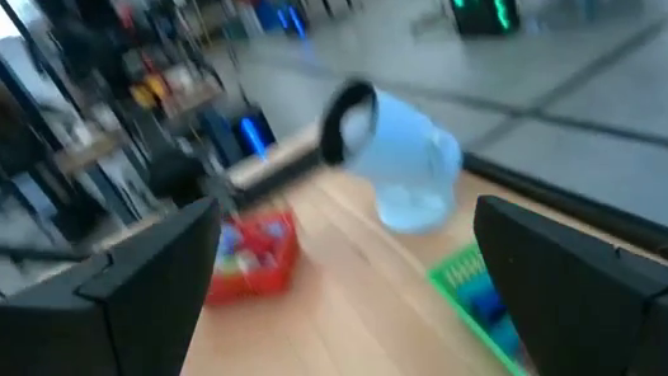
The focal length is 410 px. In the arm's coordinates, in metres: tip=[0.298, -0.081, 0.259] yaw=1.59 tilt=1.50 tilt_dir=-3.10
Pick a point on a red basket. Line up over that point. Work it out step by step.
Red basket: pixel (252, 255)
Going straight down, the gripper lands: below the image
Gap right in the image ≈ -0.190 m
Gap up in the image ≈ 0.321 m
Image right, in the arm's axes = (cos(yaw), sin(yaw)) = (cos(1.59), sin(1.59)) = (-0.019, 1.000)
Image up, in the arm's axes = (-sin(yaw), cos(yaw)) = (-1.000, -0.019)
Move = gap right · image right + gap up · image up = -0.190 · (-0.019, 1.000) + 0.321 · (-1.000, -0.019) = (-0.317, -0.196) m
Target = tip + move = (0.298, -0.081) + (-0.317, -0.196) = (-0.019, -0.277) m
Distance to move = √((-0.317)² + (-0.196)²) = 0.373 m
Already lined up (within 0.02 m)? 0.373 ≥ 0.02, so no
